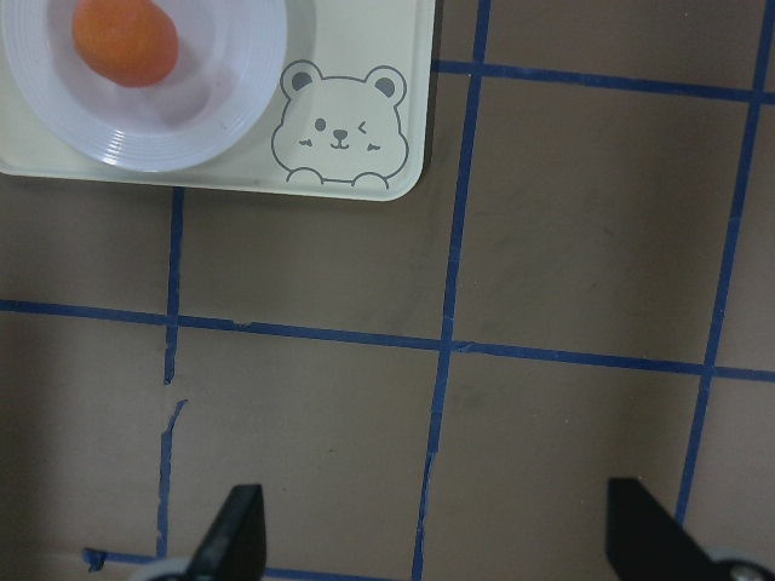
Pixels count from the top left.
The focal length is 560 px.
fingertips to the orange, full move in tool frame pls
(Unit: cm)
Answer: left by 20.4, then up by 21.1, then forward by 26.9
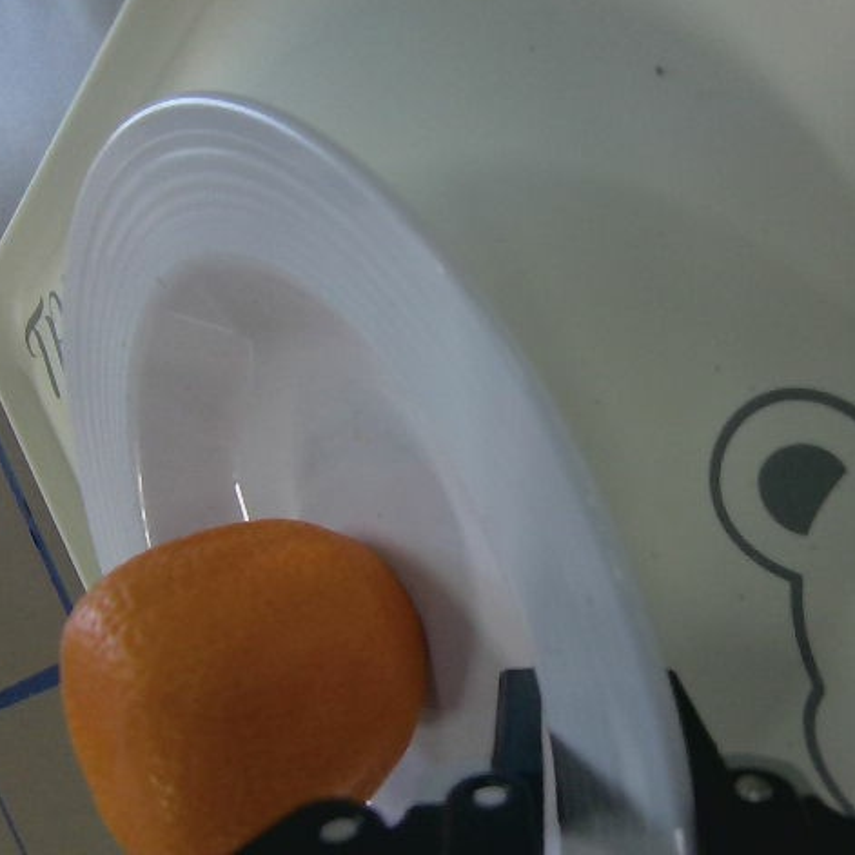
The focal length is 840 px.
fingertips to the orange, full move in tool frame pls
(Unit: cm)
Answer: left by 6.6, then up by 1.0, then forward by 0.3
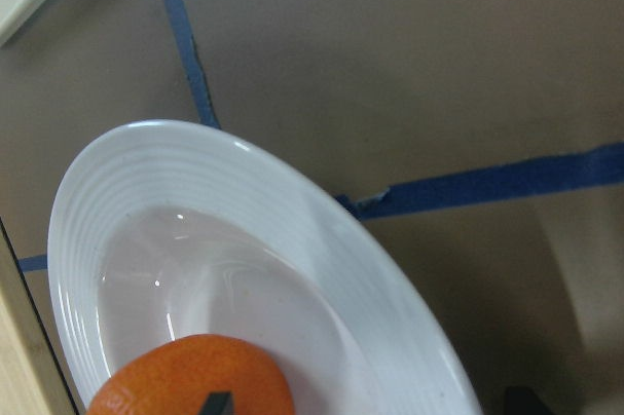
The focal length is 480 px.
fingertips to the orange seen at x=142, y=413, full move in tool frame pls
(Unit: cm)
Answer: left by 7.4, then down by 0.2, then back by 0.3
